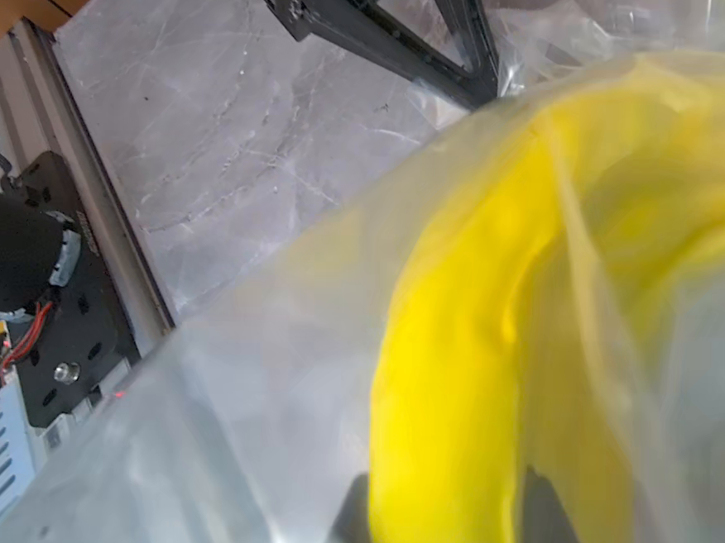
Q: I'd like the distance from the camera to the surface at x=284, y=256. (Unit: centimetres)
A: That's 32.6 cm.
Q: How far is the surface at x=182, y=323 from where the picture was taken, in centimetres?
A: Close to 34.6 cm.
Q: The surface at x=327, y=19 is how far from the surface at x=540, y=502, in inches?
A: ~6.6 in
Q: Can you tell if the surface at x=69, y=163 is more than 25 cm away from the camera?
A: Yes.
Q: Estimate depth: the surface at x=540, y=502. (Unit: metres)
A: 0.086 m.
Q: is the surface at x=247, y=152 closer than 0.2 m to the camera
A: No.
